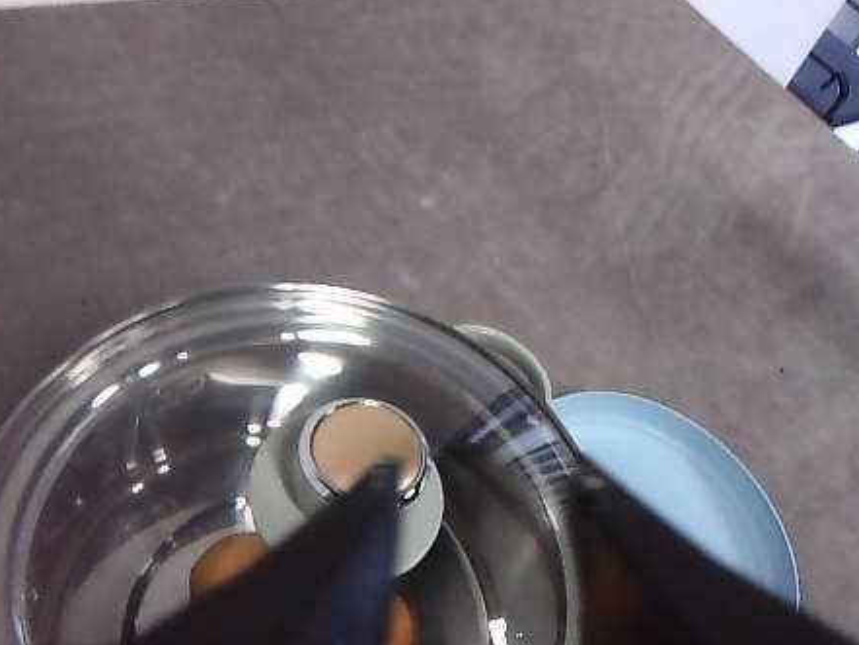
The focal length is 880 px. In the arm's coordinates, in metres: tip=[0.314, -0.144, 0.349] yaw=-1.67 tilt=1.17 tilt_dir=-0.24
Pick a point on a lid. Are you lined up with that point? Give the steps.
Lid: pixel (143, 482)
Spot straight below the gripper: (409, 622)
Offset right in the image ≈ -0.075 m
Offset up in the image ≈ 0.135 m
Image right, in the arm's axes = (cos(yaw), sin(yaw)) = (cos(-1.67), sin(-1.67)) = (-0.099, -0.995)
Image up, in the arm's axes = (-sin(yaw), cos(yaw)) = (0.995, -0.099)
Move = offset right × image right + offset up × image up = -0.075 × (-0.099, -0.995) + 0.135 × (0.995, -0.099) = (0.142, 0.061) m
Target = tip + move = (0.314, -0.144) + (0.142, 0.061) = (0.456, -0.083) m
Distance to move = √(0.142² + 0.061²) = 0.155 m
Lined up (within 0.02 m)? 0.155 ≥ 0.02, so no
